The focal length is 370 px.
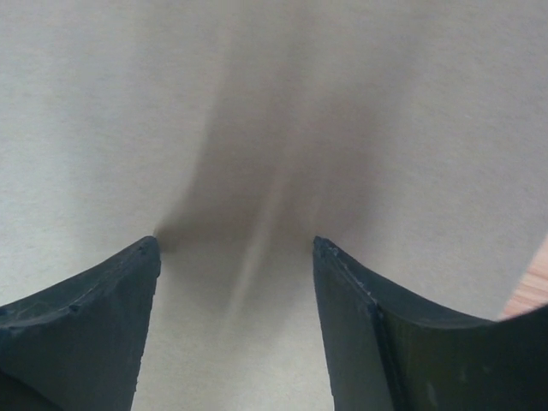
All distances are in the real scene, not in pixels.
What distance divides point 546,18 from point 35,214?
201mm

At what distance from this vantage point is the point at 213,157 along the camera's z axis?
0.14 metres

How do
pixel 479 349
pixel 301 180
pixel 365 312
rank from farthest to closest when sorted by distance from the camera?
pixel 301 180 > pixel 365 312 > pixel 479 349

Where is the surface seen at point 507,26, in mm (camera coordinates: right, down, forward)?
(80, -62, 131)

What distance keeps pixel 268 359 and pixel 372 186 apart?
9.2cm

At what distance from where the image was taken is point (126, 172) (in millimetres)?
138

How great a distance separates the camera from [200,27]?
124mm

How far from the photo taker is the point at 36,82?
4.93 inches

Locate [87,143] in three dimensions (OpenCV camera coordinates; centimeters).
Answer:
(-7.0, -2.3, 13.3)

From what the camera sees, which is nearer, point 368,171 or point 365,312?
point 365,312

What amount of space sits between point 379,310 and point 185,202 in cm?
9.0

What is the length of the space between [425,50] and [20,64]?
14.3cm

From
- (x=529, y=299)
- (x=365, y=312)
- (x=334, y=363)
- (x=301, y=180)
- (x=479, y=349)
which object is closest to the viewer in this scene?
(x=479, y=349)

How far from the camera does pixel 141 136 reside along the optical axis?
0.13m

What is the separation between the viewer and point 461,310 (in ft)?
0.55

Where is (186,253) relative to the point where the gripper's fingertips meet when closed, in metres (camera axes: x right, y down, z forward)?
(-0.020, 0.003, 0.002)

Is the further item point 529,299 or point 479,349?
point 529,299

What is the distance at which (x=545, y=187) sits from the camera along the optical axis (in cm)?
15.2

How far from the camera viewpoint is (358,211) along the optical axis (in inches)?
5.90

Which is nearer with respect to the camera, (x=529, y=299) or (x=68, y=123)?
(x=68, y=123)

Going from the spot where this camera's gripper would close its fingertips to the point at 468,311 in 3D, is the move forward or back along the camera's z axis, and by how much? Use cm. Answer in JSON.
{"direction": "forward", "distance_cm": 2.0}

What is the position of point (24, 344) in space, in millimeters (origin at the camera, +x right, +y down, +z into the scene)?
(-42, 24, 59)

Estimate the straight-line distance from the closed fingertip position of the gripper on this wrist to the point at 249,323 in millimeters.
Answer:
39

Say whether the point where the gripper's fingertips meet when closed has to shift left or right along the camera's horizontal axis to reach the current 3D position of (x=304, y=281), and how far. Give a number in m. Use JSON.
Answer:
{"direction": "right", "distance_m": 0.029}

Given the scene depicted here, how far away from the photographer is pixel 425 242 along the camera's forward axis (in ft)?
0.51

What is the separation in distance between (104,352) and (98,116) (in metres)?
0.08
